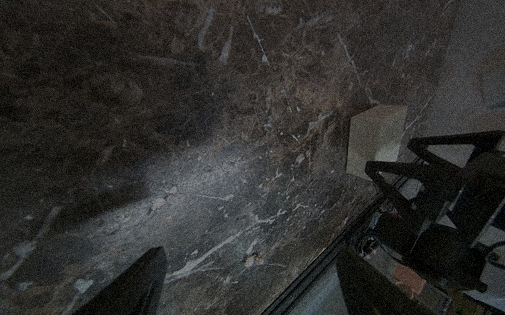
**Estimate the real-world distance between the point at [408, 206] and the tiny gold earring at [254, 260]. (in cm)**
Approx. 17.3 centimeters

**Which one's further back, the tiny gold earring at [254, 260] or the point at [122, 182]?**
The tiny gold earring at [254, 260]

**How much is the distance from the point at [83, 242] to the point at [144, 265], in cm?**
Approx. 6.1 centimeters

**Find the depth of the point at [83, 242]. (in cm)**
Approx. 10.6 centimeters

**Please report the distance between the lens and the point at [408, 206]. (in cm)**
Approx. 18.5 centimeters

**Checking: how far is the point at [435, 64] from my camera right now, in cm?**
Approx. 36.9 centimeters

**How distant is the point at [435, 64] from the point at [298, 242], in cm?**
Approx. 45.3 centimeters

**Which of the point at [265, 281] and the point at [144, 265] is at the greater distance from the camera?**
The point at [265, 281]

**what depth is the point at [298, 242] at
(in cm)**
Approx. 24.9 centimeters

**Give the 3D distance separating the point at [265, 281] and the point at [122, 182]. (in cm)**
Approx. 20.7 centimeters

